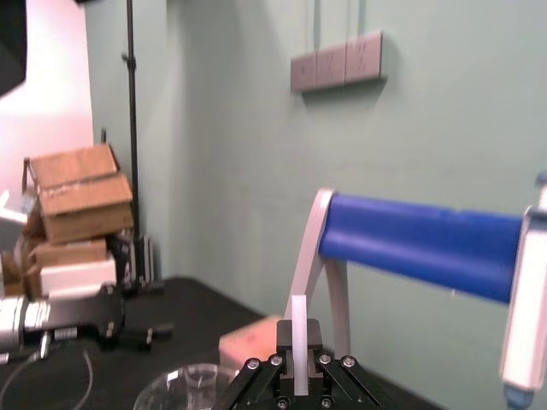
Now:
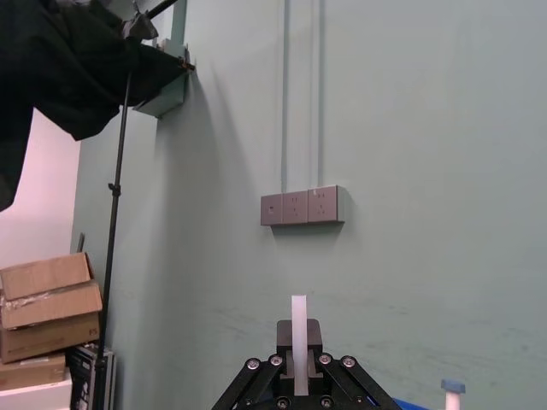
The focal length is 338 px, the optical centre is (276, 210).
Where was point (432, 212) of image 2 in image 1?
[501, 50]
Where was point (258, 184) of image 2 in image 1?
[287, 44]
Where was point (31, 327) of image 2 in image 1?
[69, 215]
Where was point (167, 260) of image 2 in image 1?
[192, 144]
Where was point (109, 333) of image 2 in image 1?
[143, 219]
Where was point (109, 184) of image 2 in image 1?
[123, 56]
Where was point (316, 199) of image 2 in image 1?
[356, 52]
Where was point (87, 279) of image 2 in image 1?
[114, 170]
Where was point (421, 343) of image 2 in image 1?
[468, 202]
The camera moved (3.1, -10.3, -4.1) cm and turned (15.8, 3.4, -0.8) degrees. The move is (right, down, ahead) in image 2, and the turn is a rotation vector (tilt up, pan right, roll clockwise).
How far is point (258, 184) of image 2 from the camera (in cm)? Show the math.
In image 1: (287, 44)
Lens distortion: small
Corrected for the turn = (287, 44) rotated by (-15.8, -3.4, 0.8) degrees = (268, 148)
Parallax in y = 148 - 184 = -36 px
Pixels from centre = 148 - 210 = -62 px
Depth = (focal length * move down - pixels from centre * move ahead) / parallax = (338 * (-10.3) - (-62) * (-4.1)) / (-36) = (-3481.4 - 254.2) / (-36) = -3735.6 / (-36) = 103.8 cm
